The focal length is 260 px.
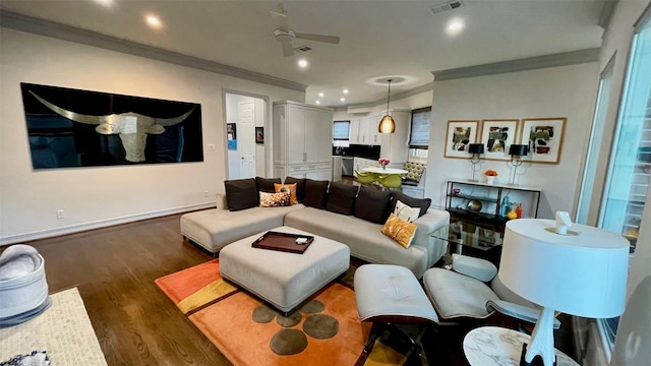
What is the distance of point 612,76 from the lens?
2.20 metres

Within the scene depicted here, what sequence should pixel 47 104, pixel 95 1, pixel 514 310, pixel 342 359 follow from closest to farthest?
pixel 514 310 < pixel 342 359 < pixel 95 1 < pixel 47 104

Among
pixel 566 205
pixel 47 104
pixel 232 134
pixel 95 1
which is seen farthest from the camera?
pixel 232 134

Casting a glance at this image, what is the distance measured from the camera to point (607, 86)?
273 centimetres

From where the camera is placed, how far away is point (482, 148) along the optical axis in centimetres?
474

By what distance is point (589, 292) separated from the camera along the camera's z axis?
893mm

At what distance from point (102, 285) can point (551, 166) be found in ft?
20.6

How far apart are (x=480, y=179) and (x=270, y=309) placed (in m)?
4.45

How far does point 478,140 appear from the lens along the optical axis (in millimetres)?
4832

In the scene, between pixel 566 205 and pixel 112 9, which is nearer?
pixel 112 9

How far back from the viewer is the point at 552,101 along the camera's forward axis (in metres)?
4.16

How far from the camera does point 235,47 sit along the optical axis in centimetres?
405

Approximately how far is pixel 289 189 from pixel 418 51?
2898 millimetres

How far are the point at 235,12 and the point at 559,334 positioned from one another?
4.36 metres

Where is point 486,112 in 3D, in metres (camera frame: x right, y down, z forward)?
(2.91, -1.28, 4.73)

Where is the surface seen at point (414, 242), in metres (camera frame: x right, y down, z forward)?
(0.98, 0.65, 2.87)

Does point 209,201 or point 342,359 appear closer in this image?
point 342,359

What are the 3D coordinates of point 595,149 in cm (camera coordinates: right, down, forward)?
(307, -38, 298)

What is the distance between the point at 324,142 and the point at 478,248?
4892 mm

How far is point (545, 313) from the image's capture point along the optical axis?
108 centimetres

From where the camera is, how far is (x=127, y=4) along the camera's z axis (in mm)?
2842

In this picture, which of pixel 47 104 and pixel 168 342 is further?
pixel 47 104

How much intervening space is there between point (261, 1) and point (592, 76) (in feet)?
15.6
